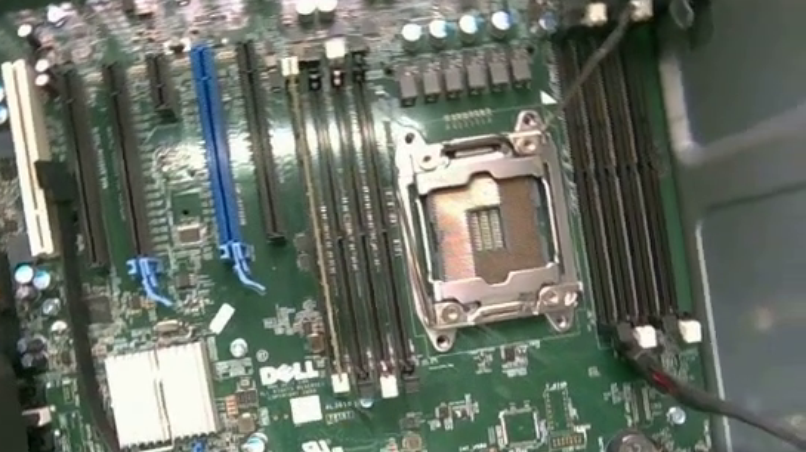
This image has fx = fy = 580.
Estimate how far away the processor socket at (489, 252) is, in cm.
26.3
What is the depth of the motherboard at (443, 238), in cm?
26.9
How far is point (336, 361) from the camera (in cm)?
26.4
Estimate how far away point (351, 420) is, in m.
0.269
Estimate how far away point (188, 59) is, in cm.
26.8
